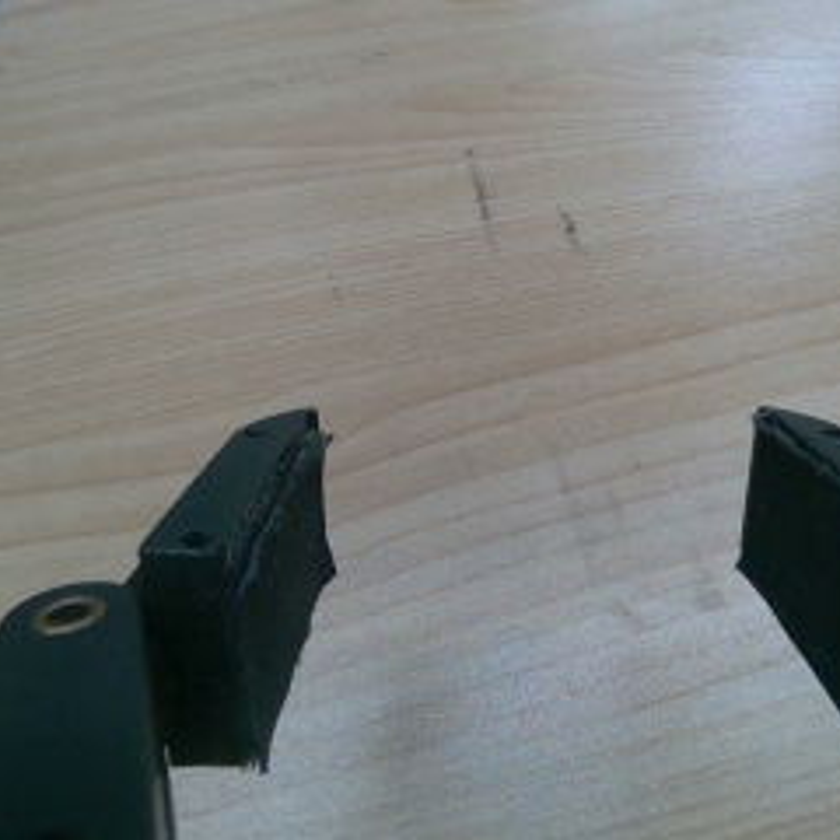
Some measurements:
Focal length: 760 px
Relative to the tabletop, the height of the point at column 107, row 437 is 0mm.
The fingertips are 45mm off the tabletop.
